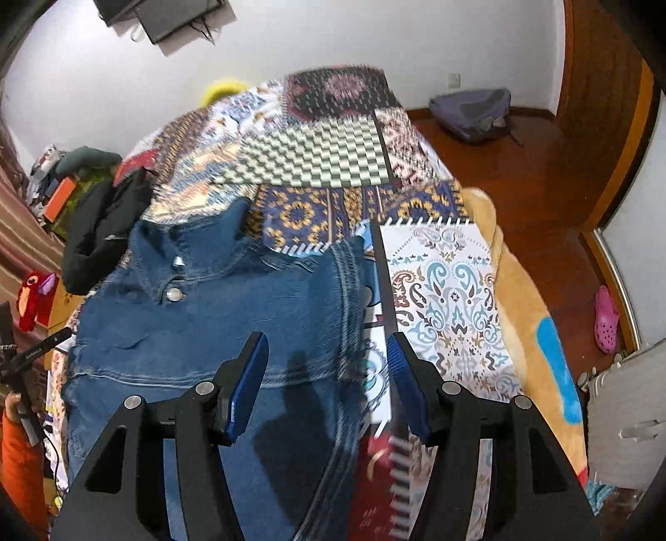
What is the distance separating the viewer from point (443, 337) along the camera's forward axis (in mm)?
152

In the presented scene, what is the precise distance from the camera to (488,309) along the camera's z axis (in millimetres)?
170

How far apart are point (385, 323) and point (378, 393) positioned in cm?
4.7

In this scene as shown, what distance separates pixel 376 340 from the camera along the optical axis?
156 millimetres

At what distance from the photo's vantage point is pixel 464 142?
102.0 cm

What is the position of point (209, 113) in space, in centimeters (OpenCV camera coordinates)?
(-29.1, -40.6, 49.9)

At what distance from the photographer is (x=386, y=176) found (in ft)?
1.15

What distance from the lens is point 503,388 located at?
0.444ft

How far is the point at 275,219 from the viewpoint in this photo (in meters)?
0.31

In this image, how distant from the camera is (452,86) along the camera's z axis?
3.307 feet

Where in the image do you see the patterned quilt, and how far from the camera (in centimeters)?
[316,166], 37.6 centimeters

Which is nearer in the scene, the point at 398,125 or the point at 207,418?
the point at 207,418

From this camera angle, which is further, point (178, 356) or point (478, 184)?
point (478, 184)

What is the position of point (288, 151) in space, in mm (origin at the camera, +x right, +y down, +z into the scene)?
(-63, -209, 393)

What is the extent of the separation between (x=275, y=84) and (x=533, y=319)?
2.142ft

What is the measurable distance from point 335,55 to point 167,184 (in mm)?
1052

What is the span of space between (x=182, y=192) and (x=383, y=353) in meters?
0.36

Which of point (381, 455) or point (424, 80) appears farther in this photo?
point (424, 80)
